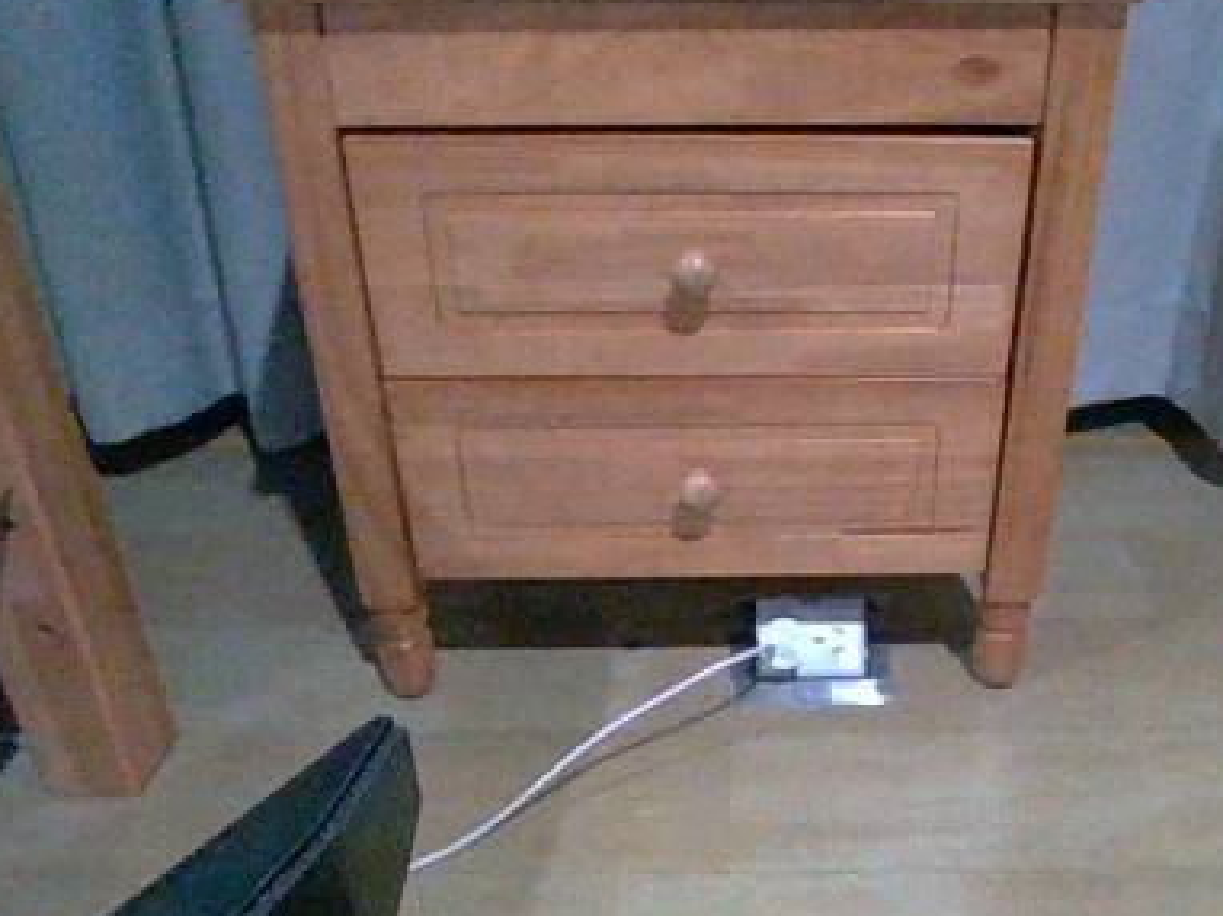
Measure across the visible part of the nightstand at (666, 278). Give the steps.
Physical size ≈ 42.4 cm
Edges: (297, 285), (1082, 272)
Apparent size = √((1082 − 297)² + (285 − 272)²) = 785 px
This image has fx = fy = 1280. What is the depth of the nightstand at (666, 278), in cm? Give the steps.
Depth = focal length × physical size / apparent size = 1280 × 42.4 / 785 = 69.1 cm
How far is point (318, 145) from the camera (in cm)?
64.6
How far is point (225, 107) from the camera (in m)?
0.96
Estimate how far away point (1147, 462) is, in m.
1.17
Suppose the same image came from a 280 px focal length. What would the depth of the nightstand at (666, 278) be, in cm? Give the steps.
Depth = focal length × physical size / apparent size = 280 × 42.4 / 785 = 15.1 cm
